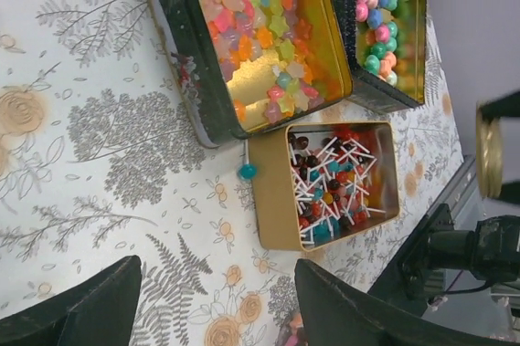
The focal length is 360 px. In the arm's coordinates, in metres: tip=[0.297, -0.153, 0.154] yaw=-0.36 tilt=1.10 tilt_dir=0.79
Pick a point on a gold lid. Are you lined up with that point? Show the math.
Gold lid: at (488, 137)
Where the gripper would land, going straight down: (99, 257)
Offset right in the image ≈ 0.231 m
Offset up in the image ≈ 0.091 m
Image right, in the arm's axes = (cos(yaw), sin(yaw)) = (cos(-0.36), sin(-0.36)) = (0.936, -0.352)
Image up, in the arm's axes = (-sin(yaw), cos(yaw)) = (0.352, 0.936)
Move = offset right * image right + offset up * image up = 0.231 * (0.936, -0.352) + 0.091 * (0.352, 0.936) = (0.248, 0.004) m
New position = tip + move = (0.297, -0.153) + (0.248, 0.004) = (0.545, -0.149) m
Distance to move = sqrt(0.248^2 + 0.004^2) = 0.248 m
Lined up (within 0.02 m)? 0.248 >= 0.02, so no
